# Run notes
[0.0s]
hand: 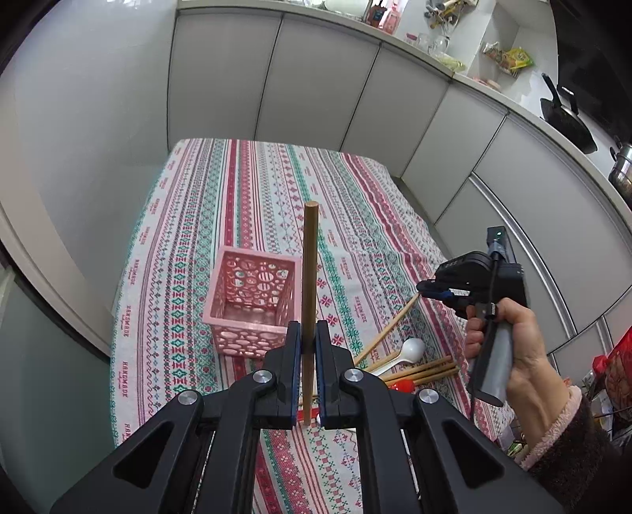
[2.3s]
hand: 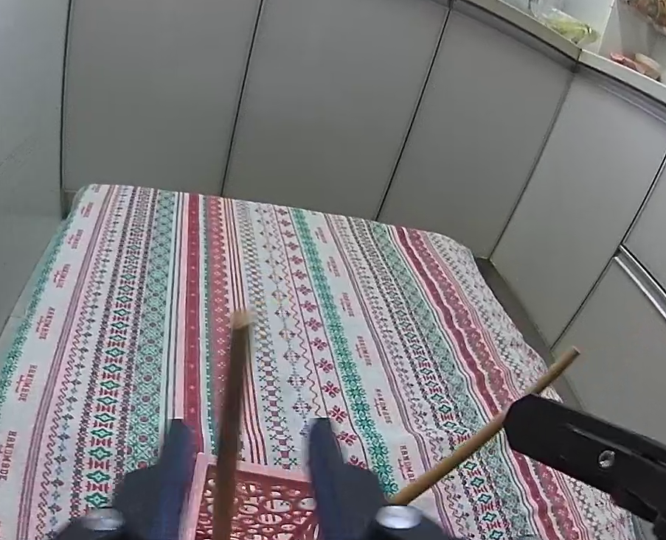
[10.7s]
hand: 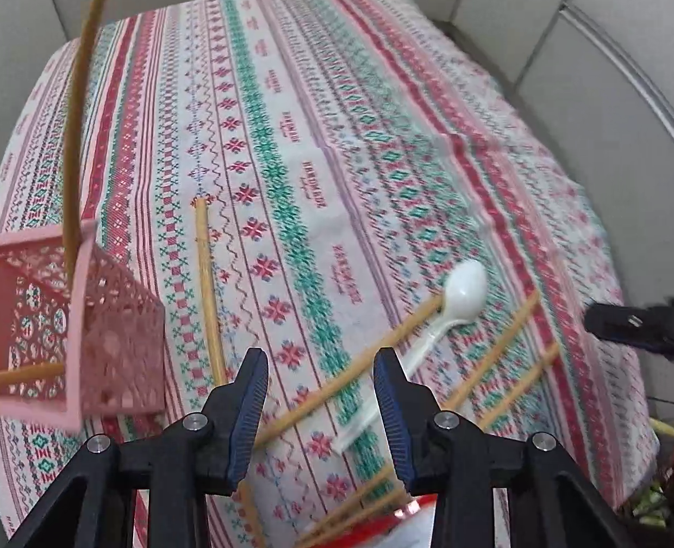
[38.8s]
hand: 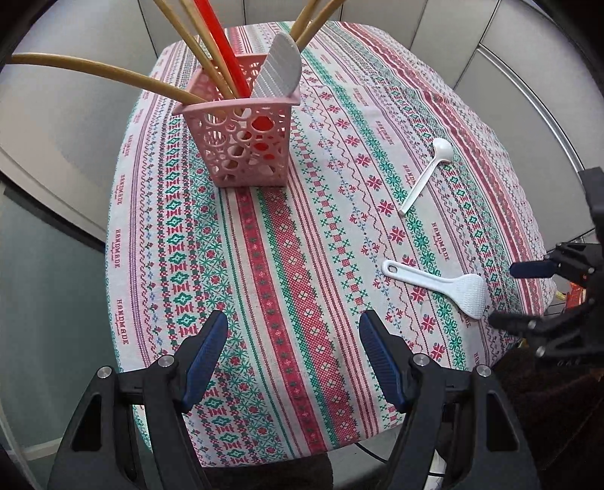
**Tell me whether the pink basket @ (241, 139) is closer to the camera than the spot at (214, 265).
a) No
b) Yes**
b

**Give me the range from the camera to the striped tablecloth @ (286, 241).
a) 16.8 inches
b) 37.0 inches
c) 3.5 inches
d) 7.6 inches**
d

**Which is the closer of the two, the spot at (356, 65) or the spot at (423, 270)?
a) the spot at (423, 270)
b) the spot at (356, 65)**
a

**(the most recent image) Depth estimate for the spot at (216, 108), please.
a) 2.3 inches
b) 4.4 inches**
b

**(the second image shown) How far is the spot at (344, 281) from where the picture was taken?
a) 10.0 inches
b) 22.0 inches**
b

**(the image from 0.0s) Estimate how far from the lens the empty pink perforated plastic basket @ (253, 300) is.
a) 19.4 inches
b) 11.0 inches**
b

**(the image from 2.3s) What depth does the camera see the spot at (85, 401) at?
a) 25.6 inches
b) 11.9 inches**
b

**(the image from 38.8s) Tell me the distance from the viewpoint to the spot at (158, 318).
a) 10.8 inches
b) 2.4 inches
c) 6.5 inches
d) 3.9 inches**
c

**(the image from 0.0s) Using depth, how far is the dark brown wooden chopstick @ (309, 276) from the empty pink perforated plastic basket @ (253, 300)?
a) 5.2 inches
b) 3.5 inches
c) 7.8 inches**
c

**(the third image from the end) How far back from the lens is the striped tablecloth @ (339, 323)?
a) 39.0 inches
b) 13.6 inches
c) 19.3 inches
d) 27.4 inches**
c

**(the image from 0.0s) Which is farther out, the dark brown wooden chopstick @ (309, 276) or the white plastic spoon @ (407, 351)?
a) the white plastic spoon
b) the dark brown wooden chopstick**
a

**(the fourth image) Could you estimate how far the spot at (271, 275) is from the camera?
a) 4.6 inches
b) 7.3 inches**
b

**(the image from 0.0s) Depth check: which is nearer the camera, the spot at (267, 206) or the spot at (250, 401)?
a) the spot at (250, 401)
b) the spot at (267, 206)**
a

